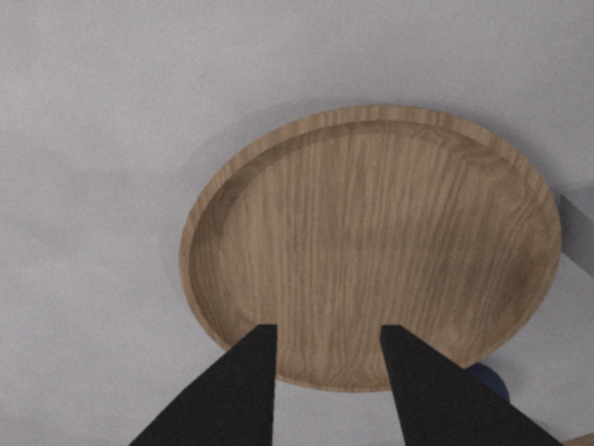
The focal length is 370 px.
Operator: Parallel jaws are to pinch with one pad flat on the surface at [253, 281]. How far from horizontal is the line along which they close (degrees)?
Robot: 90°
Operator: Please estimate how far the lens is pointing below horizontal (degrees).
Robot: 56°
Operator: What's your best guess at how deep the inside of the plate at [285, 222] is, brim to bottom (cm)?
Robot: 1.7 centimeters
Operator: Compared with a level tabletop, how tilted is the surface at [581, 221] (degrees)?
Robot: 90°
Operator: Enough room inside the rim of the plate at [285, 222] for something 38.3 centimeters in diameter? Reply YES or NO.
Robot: NO
